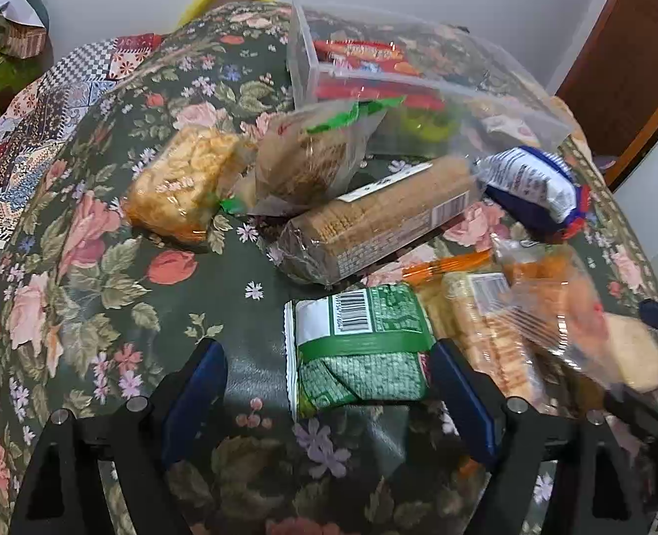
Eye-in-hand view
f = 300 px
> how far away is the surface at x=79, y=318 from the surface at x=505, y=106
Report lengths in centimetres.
30.4 cm.
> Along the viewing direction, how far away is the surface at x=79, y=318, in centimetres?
12.2 cm.
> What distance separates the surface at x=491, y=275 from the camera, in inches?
5.2 in.
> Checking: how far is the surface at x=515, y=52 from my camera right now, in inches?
49.3 in.
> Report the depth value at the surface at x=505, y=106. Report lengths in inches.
6.7 in.
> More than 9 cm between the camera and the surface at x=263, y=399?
Yes.
